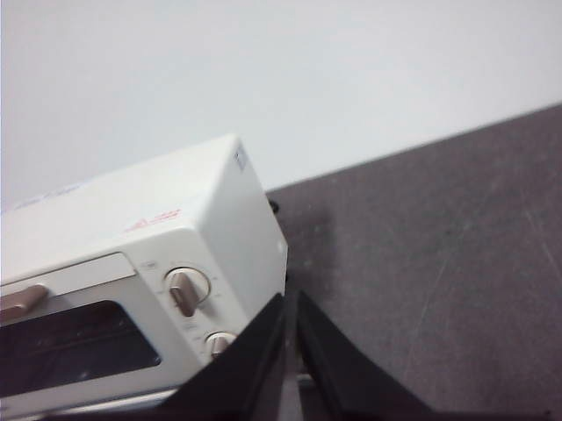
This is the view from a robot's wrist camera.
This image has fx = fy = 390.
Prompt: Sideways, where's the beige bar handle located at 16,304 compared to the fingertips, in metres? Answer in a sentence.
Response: In the left-right direction, the beige bar handle located at 16,304 is displaced from the claw by 0.206 metres left.

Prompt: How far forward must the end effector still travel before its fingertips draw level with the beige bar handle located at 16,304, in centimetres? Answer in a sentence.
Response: Along the tool axis, the beige bar handle located at 16,304 sits beyond the tool tip by 15.0 centimetres.

